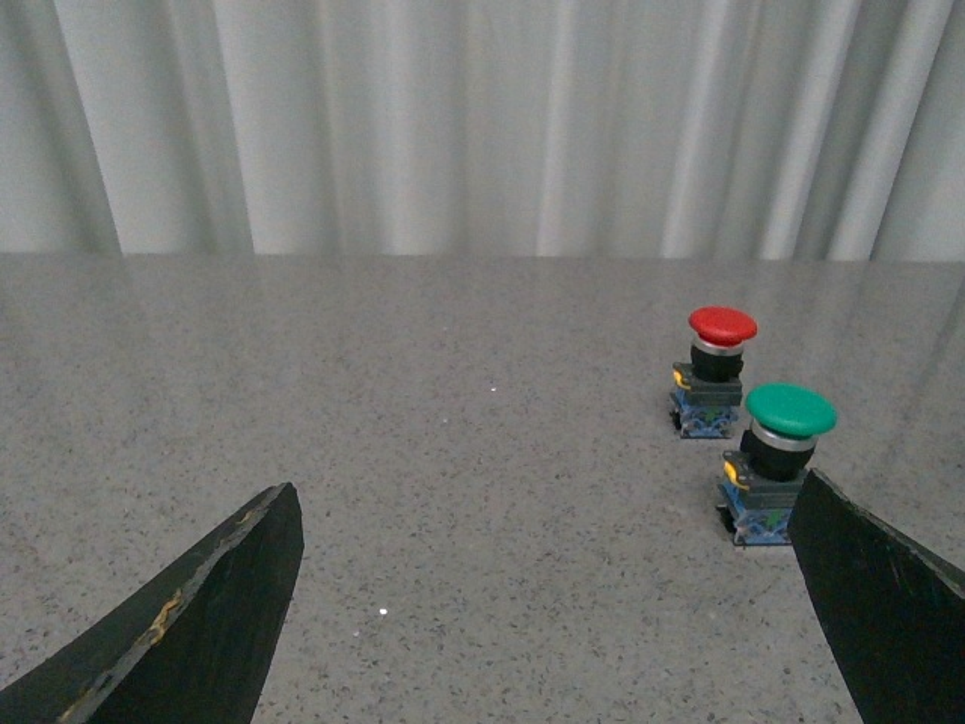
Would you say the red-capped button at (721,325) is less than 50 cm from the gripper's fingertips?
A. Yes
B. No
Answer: A. Yes
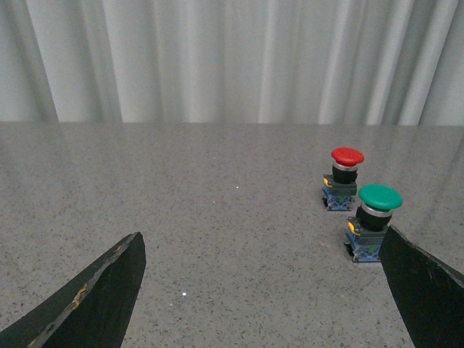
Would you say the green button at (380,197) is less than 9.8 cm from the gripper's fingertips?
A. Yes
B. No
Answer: B. No
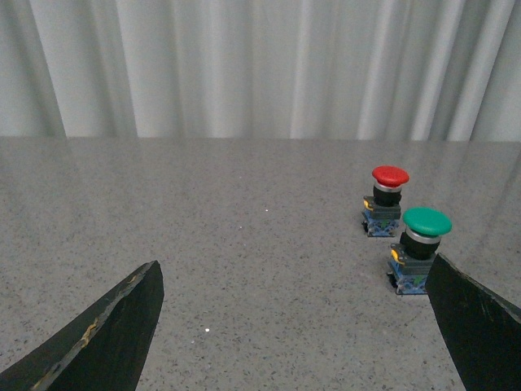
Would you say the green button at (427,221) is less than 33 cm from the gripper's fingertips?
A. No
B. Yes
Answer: B. Yes
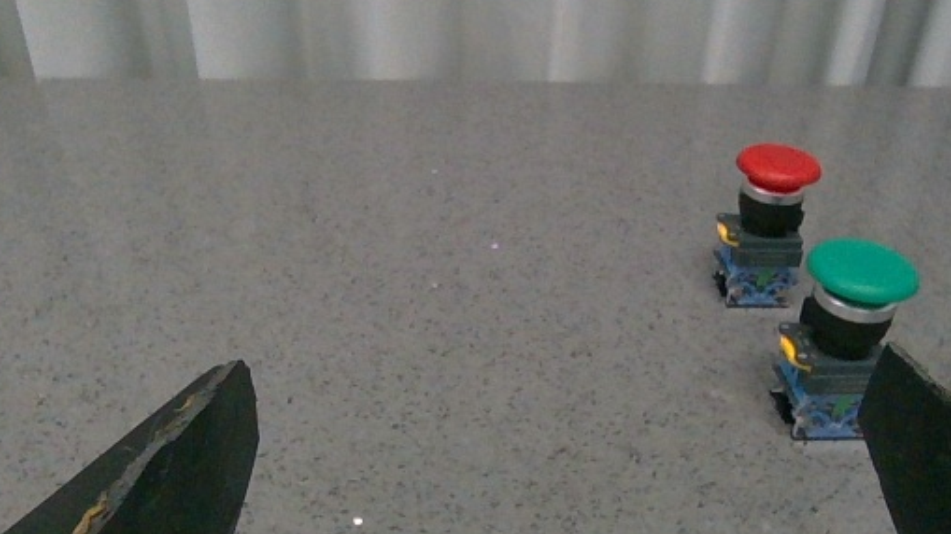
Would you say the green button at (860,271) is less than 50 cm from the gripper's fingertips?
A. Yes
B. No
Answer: A. Yes
